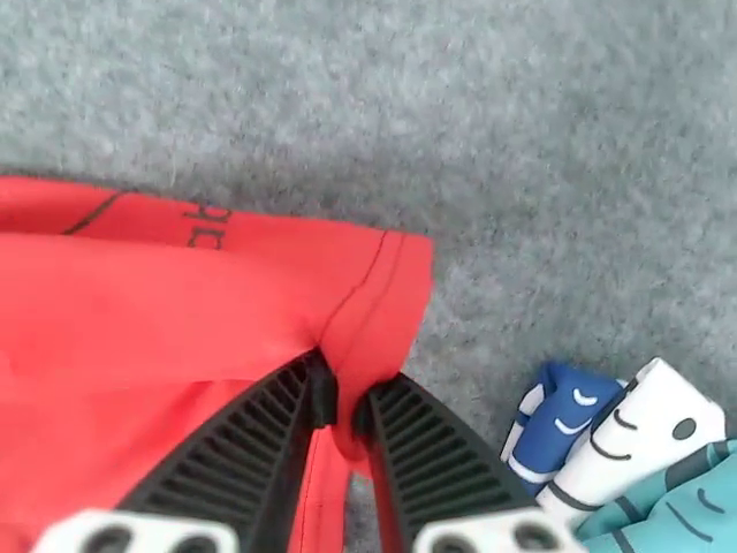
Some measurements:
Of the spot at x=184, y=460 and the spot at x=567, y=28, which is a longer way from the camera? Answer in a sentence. Checking the spot at x=184, y=460 against the spot at x=567, y=28, the farther from the camera turns out to be the spot at x=567, y=28.
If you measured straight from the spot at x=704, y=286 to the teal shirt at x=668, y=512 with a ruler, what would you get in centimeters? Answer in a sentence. A straight line from the spot at x=704, y=286 to the teal shirt at x=668, y=512 would be 10.3 cm long.
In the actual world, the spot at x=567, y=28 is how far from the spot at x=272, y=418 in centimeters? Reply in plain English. Straight-line distance, the spot at x=567, y=28 to the spot at x=272, y=418: 19.8 cm.
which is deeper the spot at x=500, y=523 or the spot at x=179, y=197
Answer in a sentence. In this photo, of the spot at x=500, y=523 and the spot at x=179, y=197, the more distant one is the spot at x=179, y=197.
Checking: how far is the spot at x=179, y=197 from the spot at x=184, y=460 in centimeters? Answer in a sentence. A straight line from the spot at x=179, y=197 to the spot at x=184, y=460 would be 14.2 cm long.
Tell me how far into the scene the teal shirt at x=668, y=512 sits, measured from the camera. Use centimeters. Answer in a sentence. Measured from the camera, the teal shirt at x=668, y=512 is 19.4 cm away.
